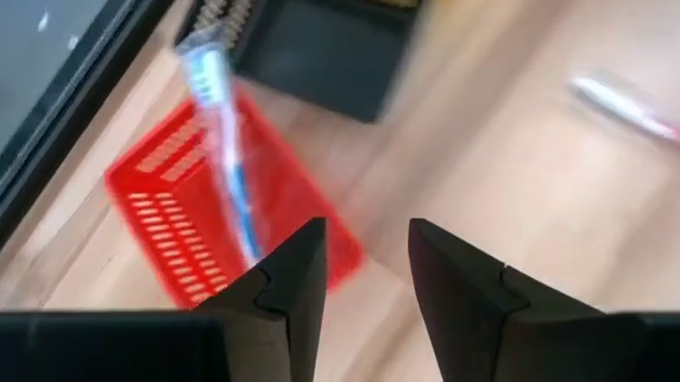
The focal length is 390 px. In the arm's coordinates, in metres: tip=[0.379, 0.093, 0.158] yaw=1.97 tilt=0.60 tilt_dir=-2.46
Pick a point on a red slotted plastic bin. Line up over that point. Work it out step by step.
Red slotted plastic bin: pixel (167, 196)
Where the gripper would land: (395, 251)
Gap right in the picture ≈ -0.173 m
Gap up in the picture ≈ 0.042 m
Picture right, in the arm's axes = (cos(yaw), sin(yaw)) = (cos(1.97), sin(1.97)) = (-0.389, 0.921)
Picture up, in the arm's axes = (-sin(yaw), cos(yaw)) = (-0.921, -0.389)
Move = gap right × picture right + gap up × picture up = -0.173 × (-0.389, 0.921) + 0.042 × (-0.921, -0.389) = (0.029, -0.176) m
New position = tip + move = (0.379, 0.093) + (0.029, -0.176) = (0.408, -0.083) m
Length of the move = √(0.029² + (-0.176)²) = 0.178 m
Lined up to begin with (within 0.02 m)? 0.178 ≥ 0.02, so no
